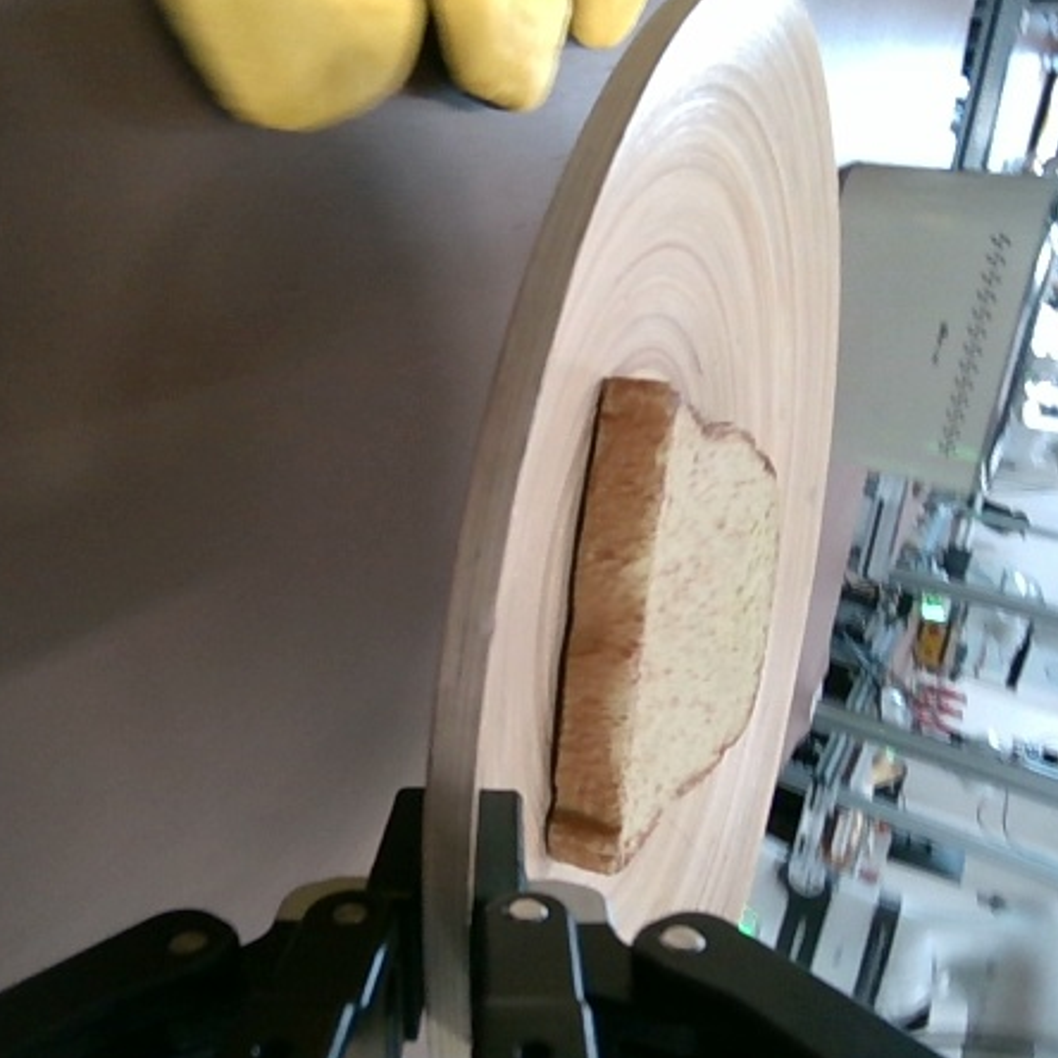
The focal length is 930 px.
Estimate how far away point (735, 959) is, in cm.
10.9
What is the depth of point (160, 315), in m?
0.227
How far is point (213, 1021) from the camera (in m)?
0.108
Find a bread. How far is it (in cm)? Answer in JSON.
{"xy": [675, 565], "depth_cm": 22.0}
